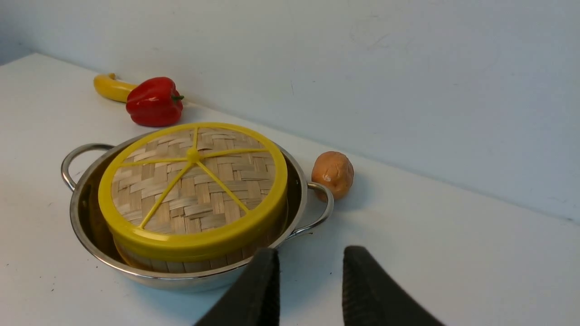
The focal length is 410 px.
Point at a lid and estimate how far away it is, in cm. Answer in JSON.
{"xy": [192, 187], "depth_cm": 46.6}
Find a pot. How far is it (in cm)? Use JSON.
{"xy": [87, 220], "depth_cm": 46.5}
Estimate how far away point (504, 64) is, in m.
0.52
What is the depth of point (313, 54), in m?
0.63
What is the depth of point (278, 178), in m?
0.49
